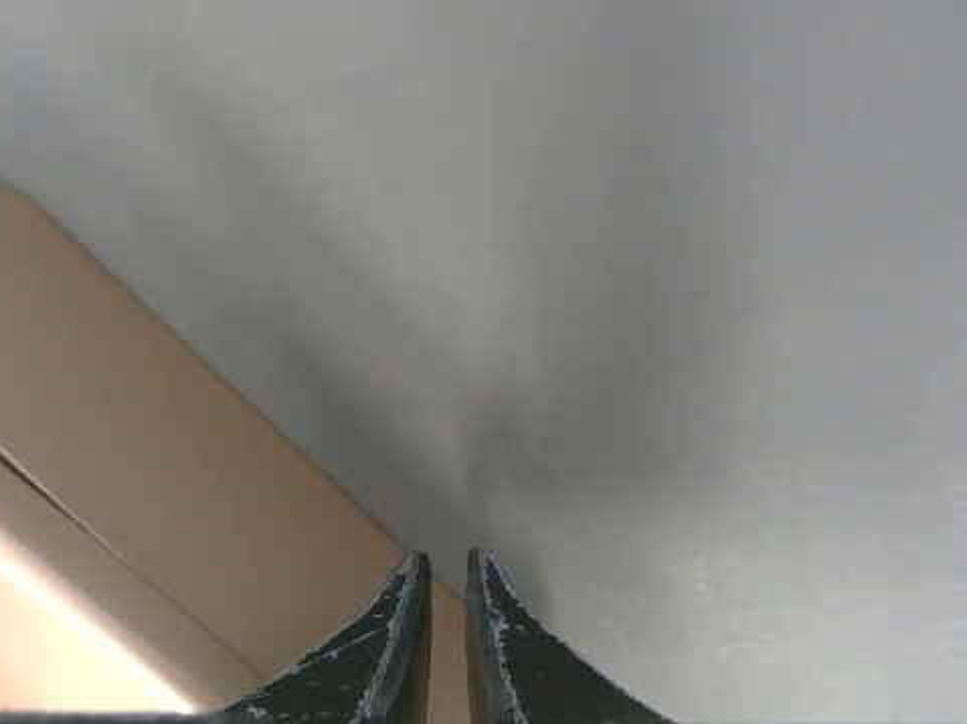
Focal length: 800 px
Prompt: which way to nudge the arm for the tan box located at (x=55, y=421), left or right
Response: Left.

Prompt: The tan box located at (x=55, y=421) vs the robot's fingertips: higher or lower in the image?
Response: Higher.

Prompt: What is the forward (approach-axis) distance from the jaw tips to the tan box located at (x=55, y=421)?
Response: 1.7 centimetres.

